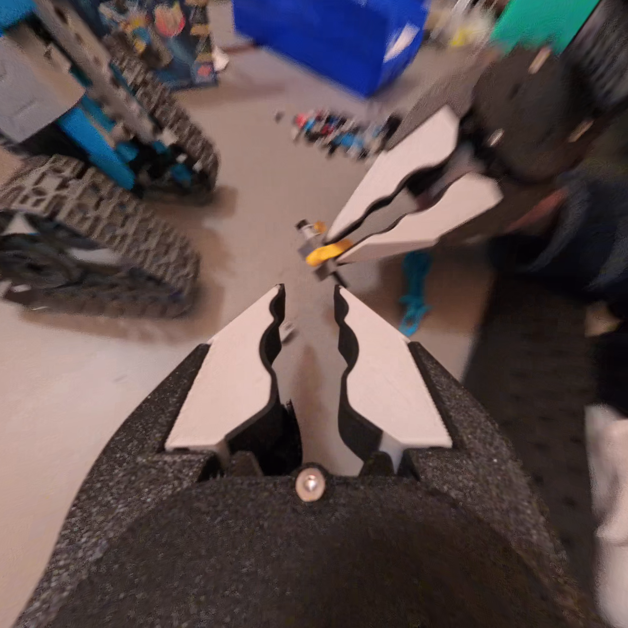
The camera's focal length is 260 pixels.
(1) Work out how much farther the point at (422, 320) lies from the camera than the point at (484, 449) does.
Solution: Roughly 0.174m.
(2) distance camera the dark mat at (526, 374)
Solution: Roughly 0.207m.
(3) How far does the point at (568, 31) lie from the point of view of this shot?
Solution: Roughly 0.854m.
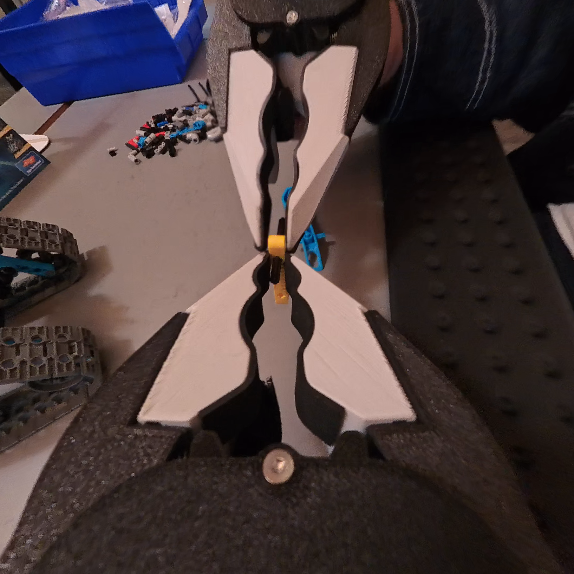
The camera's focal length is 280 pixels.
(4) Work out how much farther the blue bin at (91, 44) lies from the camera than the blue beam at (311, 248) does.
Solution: Roughly 0.173m.
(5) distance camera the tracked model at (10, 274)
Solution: Roughly 0.182m.
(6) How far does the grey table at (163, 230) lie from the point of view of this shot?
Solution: Roughly 0.278m.
